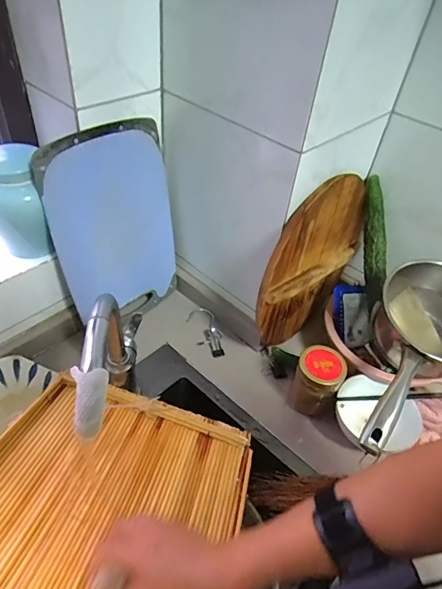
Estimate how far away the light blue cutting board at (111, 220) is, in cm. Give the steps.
Endpoints: (88, 128), (127, 315)
Physical size: about 31.7 cm
Apparent size = sqrt((127 - 88)^2 + (315 - 128)^2) = 191 px
Focal length: about 410 px
Depth = focal length * physical size / apparent size = 410 * 31.7 / 191 = 68.0 cm
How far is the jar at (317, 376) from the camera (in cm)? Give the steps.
Endpoints: (331, 348), (299, 413)
Physical size: about 11.4 cm
Apparent size = sqrt((331 - 299)^2 + (413 - 348)^2) = 72 px
Depth = focal length * physical size / apparent size = 410 * 11.4 / 72 = 64.9 cm
